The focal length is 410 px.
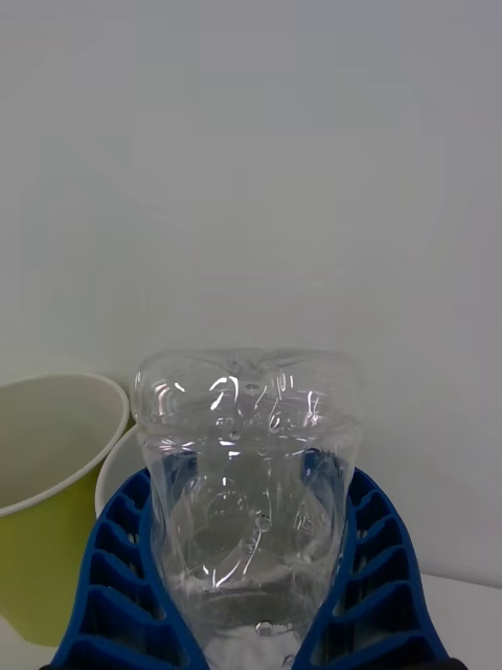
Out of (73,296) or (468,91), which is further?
(73,296)

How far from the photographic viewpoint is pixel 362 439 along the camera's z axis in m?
0.42

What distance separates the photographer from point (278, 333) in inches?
15.14

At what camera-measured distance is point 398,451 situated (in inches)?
16.22

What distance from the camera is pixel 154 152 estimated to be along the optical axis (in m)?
0.34

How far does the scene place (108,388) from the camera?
456 mm

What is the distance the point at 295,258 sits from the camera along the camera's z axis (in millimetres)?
346

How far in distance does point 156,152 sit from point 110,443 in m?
0.26

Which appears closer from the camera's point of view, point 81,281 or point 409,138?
point 409,138

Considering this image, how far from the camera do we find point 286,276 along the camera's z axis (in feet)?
1.17

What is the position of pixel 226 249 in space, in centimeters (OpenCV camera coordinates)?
(-1.8, -7.7, 36.0)

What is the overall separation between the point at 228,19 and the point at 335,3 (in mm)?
75

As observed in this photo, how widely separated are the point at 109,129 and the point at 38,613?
0.46 metres

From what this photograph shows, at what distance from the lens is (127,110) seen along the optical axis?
33.5 centimetres

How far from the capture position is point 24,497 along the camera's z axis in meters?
0.47

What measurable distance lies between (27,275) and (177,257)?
183 millimetres

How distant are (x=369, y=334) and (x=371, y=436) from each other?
0.12 m

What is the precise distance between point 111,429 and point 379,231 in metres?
0.34

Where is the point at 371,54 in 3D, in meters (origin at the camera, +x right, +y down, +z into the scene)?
(0.083, -0.189, 0.271)

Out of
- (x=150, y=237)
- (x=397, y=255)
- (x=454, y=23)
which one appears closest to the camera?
(x=454, y=23)

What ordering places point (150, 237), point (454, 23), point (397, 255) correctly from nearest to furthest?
point (454, 23), point (397, 255), point (150, 237)

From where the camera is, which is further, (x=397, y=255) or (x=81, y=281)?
(x=81, y=281)

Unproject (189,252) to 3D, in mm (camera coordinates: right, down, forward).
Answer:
(-51, -77, 372)
